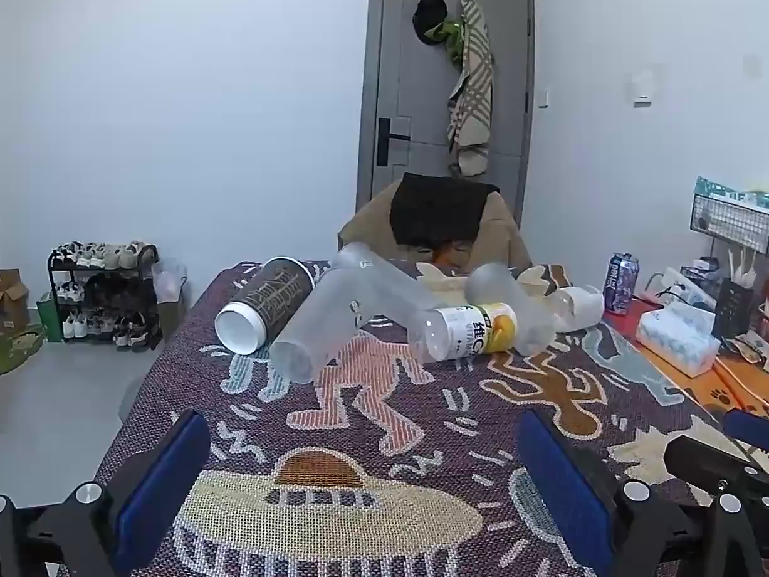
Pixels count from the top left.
If we moved the dark paper cup located at (262, 308) instead of the camera, which way sideways would it need to go to be horizontally centred in the photo?

Right

Quick check: is the frosted cup located at (338, 305) too wide for fingers that open to 3 centimeters? Reply YES or NO.

YES

what's the camera-frame offset from the frosted cup located at (338, 305) to the dark paper cup located at (262, 308) (left/right, up/down, forward/back)? Round it.

Left 9 centimeters, down 0 centimeters, back 1 centimeter

